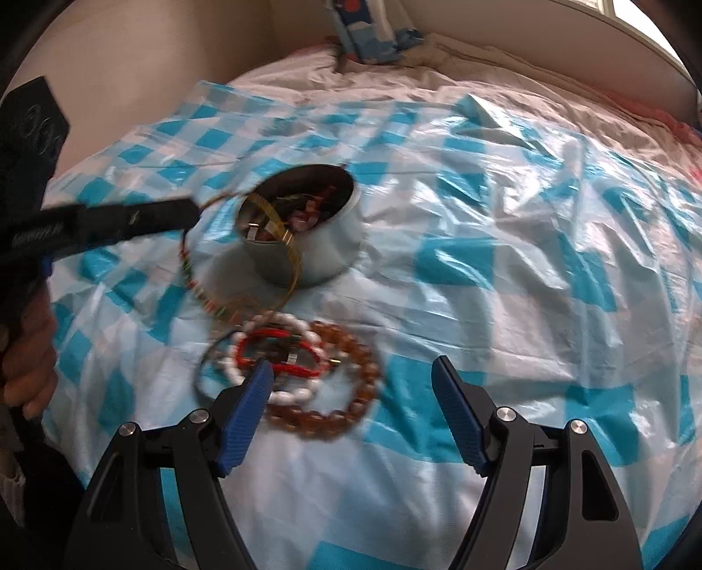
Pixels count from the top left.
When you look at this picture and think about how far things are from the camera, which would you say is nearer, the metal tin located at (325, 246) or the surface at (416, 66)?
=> Looks like the metal tin located at (325, 246).
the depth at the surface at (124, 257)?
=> Estimated at 25.7 centimetres.
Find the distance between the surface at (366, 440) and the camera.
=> 12.2 centimetres, roughly.
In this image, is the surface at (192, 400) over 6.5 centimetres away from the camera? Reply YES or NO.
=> YES
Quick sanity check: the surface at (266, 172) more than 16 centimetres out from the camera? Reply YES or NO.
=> YES
